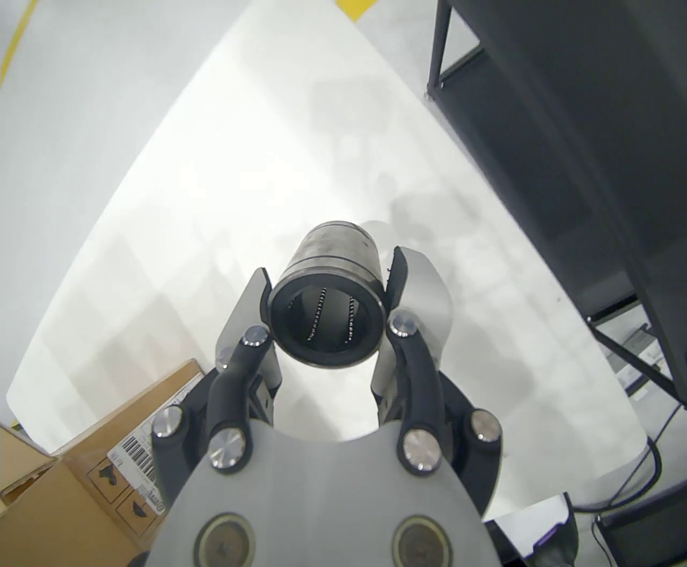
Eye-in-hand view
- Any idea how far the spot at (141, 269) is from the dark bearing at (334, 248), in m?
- 0.322 metres or so.
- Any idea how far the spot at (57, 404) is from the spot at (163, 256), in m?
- 0.461 metres or so.
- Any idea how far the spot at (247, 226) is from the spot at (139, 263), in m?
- 0.166 metres or so.
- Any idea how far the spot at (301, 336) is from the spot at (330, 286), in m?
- 0.029 metres or so.
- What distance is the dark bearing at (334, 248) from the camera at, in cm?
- It's 10.9 centimetres away.
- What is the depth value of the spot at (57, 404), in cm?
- About 47.1 centimetres from the camera.
